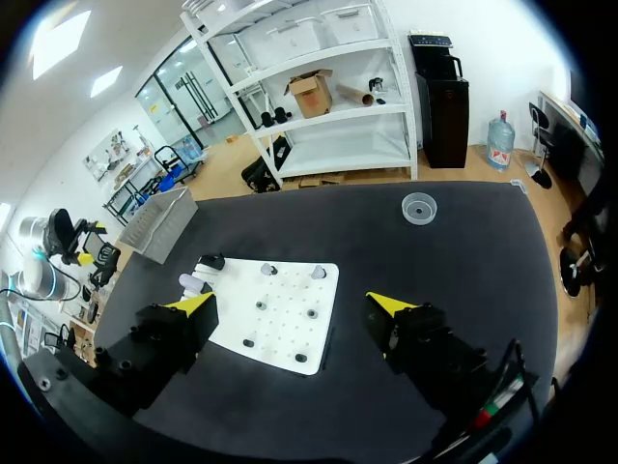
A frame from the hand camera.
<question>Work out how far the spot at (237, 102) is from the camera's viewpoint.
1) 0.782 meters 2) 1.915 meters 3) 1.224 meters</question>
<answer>3</answer>
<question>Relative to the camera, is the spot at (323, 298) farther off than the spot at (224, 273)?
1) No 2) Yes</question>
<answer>1</answer>
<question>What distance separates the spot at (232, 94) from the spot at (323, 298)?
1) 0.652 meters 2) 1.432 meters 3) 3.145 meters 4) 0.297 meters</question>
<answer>2</answer>
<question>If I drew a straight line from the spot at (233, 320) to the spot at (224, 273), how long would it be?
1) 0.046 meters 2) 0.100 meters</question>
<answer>2</answer>
